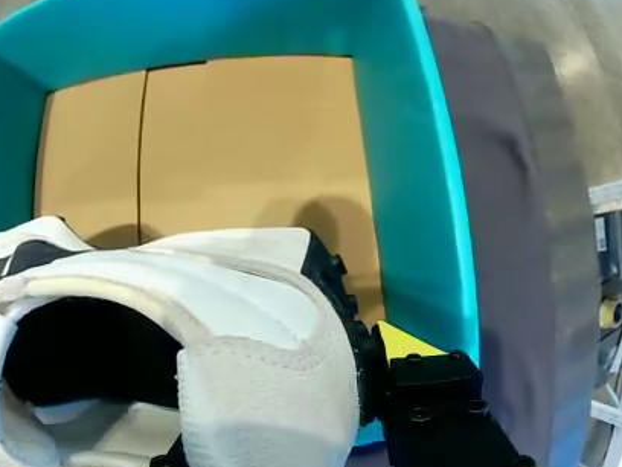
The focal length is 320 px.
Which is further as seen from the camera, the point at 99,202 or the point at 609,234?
the point at 609,234

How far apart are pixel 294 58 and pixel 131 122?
172 millimetres

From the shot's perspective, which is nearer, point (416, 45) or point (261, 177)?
point (416, 45)

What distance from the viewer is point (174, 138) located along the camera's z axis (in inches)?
10.51

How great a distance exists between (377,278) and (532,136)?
261mm

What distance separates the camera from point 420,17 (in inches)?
6.00

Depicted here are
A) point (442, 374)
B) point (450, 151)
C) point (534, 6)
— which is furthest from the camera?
point (534, 6)

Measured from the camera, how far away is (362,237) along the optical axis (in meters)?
0.279

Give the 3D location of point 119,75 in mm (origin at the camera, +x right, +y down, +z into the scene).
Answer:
(-205, -156, 262)

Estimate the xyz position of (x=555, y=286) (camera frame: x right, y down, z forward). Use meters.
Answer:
(0.288, 0.071, 0.299)

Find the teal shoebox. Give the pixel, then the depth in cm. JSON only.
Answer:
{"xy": [423, 182], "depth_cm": 17.5}

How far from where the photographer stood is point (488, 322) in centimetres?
28.6

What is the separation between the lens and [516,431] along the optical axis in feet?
0.933

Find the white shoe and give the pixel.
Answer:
(249, 397)

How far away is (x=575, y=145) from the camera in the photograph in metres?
0.317

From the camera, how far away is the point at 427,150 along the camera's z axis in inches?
6.46

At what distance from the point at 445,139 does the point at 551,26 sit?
2.173m

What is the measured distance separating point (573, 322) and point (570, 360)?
0.181ft

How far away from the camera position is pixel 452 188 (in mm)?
147
